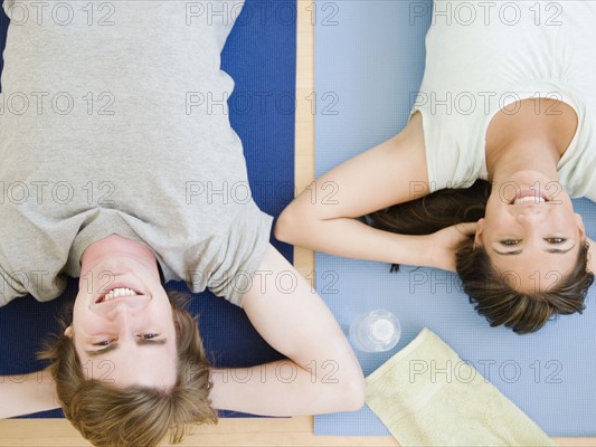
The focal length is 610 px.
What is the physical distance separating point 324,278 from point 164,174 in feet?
1.62

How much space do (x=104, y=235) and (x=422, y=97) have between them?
2.42 ft

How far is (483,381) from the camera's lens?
141 centimetres

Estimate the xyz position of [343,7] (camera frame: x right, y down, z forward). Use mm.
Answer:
(111, -524, 1472)

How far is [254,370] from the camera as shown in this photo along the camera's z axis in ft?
4.32

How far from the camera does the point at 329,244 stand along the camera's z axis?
1348 mm

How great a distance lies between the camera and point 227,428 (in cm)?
140

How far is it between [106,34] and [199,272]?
0.48 metres

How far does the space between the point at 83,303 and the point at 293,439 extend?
62 centimetres

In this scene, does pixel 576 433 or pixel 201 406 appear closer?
pixel 201 406

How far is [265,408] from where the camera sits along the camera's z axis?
1.29 meters

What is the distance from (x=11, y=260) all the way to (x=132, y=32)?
484 mm

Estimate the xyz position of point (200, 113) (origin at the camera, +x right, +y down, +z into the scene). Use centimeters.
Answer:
(-19, -21, 115)

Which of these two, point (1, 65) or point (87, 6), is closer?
point (87, 6)

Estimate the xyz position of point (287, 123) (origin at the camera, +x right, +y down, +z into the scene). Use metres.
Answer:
(-0.02, -0.24, 1.45)

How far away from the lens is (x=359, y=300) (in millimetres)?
1427

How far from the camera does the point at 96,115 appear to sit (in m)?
1.12

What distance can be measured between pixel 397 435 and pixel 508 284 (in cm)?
45

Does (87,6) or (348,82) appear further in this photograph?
(348,82)

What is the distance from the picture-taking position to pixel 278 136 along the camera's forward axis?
1.44m

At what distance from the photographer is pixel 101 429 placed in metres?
1.06
